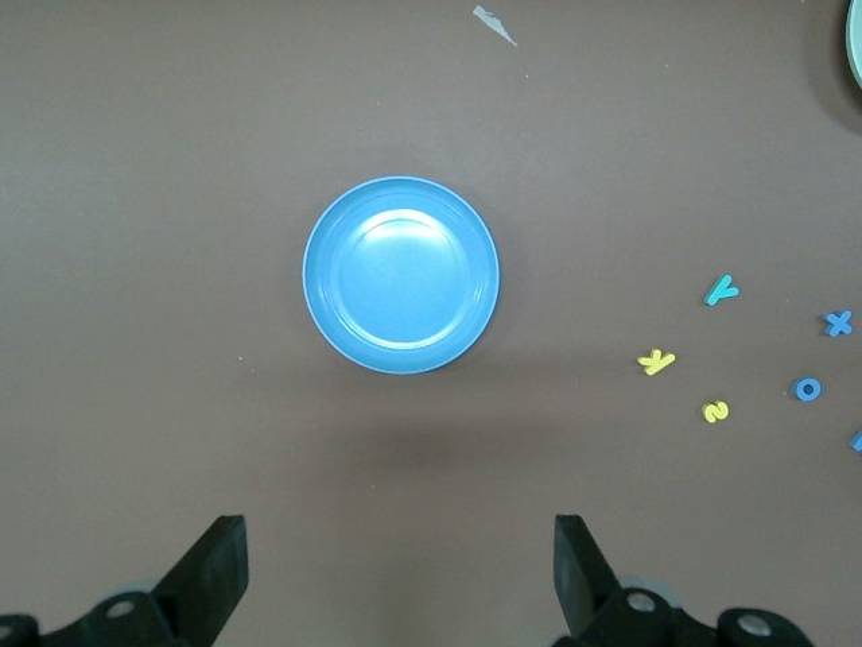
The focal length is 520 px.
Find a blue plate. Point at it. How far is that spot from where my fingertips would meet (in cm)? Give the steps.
Where the fingertips would meet: at (402, 527), depth ≈ 16.4 cm
Blue plate: at (399, 266), depth ≈ 53.8 cm
Forward = object depth - fingertip depth = 53.8 - 16.4 = 37.4 cm
Right of the fingertips ≈ -2.6 cm
Down from the fingertips ≈ -12.7 cm
Total distance = sqrt(forward^2 + right^2 + down^2) = sqrt(37.4^2 + (-2.6)^2 + (-12.7)^2) = 39.6 cm
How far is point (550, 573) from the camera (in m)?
0.590
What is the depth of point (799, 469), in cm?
56.6
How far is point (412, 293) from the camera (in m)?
0.541
